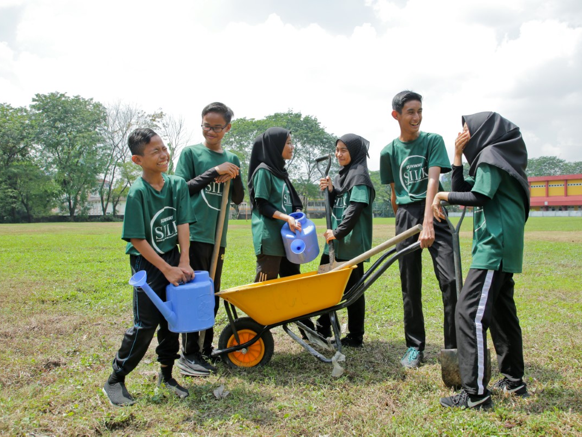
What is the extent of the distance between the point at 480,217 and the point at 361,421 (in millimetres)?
1399

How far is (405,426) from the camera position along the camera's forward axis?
6.95 feet

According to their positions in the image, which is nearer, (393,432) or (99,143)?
(393,432)

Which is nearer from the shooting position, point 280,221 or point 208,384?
point 208,384

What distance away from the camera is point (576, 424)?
2073mm

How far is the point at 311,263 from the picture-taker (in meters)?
8.40

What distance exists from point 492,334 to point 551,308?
2689 millimetres

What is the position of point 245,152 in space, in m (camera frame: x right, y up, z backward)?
(-4.88, 7.10, -42.99)

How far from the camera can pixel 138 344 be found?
2.44 meters

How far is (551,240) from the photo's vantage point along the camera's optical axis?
1337cm

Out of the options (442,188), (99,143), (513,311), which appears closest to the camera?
(513,311)

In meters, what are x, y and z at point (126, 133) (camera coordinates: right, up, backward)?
(-16.53, 8.53, -40.72)

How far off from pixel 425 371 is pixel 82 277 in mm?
5749

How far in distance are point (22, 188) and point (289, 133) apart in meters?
41.6

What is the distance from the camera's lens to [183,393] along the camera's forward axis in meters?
2.56

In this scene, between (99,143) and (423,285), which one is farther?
(99,143)

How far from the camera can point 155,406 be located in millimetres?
2432

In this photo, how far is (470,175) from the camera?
8.28ft

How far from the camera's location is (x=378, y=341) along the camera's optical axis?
365 cm

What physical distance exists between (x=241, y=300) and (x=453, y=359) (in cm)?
145

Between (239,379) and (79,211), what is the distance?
4576 cm

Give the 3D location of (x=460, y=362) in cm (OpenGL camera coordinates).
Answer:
(100, -85, -232)

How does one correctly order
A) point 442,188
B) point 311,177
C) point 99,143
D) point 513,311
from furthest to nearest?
point 311,177, point 99,143, point 442,188, point 513,311
